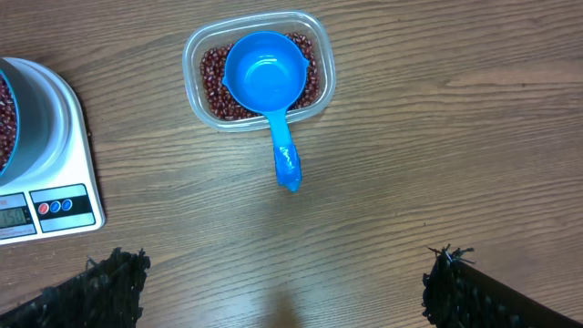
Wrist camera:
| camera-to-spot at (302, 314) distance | 406 millimetres |
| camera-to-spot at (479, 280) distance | 75 millimetres |
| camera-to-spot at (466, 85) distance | 398 millimetres |
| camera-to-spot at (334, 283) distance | 406 millimetres |
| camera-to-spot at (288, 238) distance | 399 millimetres |
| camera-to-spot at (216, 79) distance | 338 millimetres |
